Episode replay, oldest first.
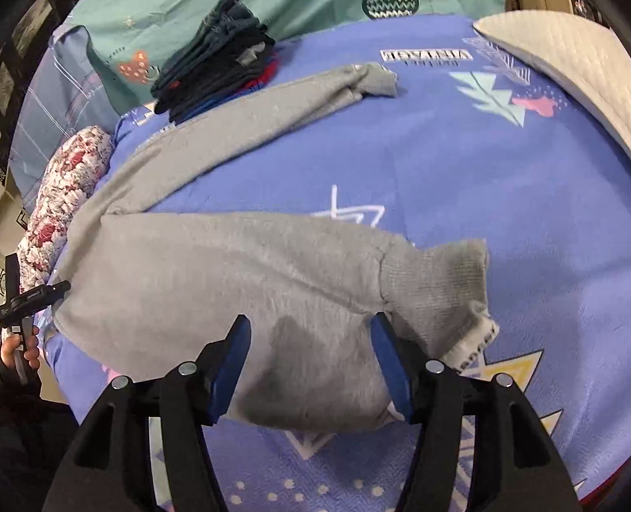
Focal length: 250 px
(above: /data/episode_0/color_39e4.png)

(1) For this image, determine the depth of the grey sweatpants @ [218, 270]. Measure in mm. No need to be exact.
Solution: 186 mm
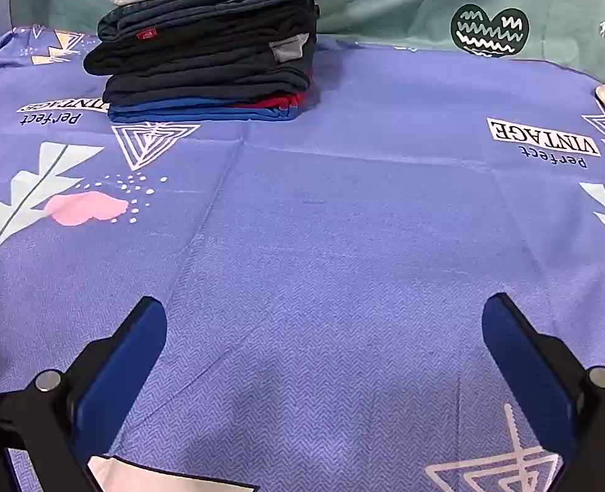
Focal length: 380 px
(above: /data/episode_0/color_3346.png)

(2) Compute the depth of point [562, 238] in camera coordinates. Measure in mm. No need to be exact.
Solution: 278 mm
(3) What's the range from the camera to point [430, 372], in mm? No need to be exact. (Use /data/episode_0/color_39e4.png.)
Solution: 71 mm
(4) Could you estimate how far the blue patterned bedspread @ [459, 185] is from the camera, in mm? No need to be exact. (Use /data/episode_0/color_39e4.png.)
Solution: 174 mm
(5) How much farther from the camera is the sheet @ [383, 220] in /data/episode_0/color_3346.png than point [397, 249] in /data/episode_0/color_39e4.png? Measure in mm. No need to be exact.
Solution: 151 mm
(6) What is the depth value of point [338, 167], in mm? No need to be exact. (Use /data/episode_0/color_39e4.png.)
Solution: 227 mm
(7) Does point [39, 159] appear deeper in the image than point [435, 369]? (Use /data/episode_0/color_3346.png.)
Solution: Yep
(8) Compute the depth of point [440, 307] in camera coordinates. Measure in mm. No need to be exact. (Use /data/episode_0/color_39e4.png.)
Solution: 113 mm
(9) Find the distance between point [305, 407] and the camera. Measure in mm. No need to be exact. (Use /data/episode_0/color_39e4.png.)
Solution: 115 mm
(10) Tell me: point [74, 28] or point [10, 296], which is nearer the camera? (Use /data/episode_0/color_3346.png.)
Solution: Point [10, 296]
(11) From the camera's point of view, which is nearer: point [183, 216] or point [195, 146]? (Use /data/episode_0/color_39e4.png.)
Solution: Point [183, 216]
